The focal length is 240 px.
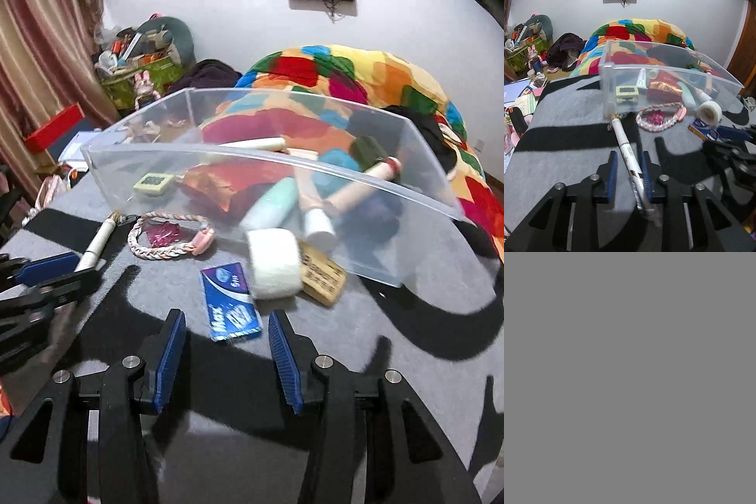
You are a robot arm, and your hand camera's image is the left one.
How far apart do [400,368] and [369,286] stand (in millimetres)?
57

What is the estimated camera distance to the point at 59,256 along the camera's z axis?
0.452ft

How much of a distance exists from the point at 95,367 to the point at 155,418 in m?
0.05

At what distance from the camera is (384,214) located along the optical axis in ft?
0.35

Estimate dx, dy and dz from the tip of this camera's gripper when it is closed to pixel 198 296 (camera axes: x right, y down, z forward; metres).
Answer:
(-0.018, -0.012, 0.014)

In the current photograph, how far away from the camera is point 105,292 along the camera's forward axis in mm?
143

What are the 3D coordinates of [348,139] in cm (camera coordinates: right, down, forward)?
(10.5, -11.7, 21.9)

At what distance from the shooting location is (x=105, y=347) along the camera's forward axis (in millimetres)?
117

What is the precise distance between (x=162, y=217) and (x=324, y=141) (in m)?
0.18

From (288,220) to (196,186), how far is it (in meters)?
0.06

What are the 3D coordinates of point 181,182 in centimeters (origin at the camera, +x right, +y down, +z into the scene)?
(-4.4, -4.4, 14.4)

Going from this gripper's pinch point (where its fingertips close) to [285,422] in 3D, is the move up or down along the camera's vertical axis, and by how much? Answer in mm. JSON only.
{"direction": "down", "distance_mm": 42}

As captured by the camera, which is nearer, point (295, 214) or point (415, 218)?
point (415, 218)

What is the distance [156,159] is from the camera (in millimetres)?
133

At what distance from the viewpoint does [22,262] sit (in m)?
0.12

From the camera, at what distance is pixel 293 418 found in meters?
0.10

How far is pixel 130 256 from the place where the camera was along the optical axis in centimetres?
16.3

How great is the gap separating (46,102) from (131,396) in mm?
1893

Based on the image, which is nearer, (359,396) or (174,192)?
(359,396)

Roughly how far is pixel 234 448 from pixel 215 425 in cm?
1.6

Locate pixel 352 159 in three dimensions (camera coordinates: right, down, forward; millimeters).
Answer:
(82, -73, 170)

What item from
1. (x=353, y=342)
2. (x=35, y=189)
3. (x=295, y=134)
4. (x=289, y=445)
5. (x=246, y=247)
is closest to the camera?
(x=289, y=445)

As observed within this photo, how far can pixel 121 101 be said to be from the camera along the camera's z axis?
4.487 ft

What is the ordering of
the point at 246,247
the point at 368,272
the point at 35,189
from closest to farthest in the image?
1. the point at 368,272
2. the point at 246,247
3. the point at 35,189

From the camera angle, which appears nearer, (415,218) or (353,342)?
(415,218)

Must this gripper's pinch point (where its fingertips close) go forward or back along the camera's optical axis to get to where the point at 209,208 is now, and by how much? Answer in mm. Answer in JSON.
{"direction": "forward", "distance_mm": 27}

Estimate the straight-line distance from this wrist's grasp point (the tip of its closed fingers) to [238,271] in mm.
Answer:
33
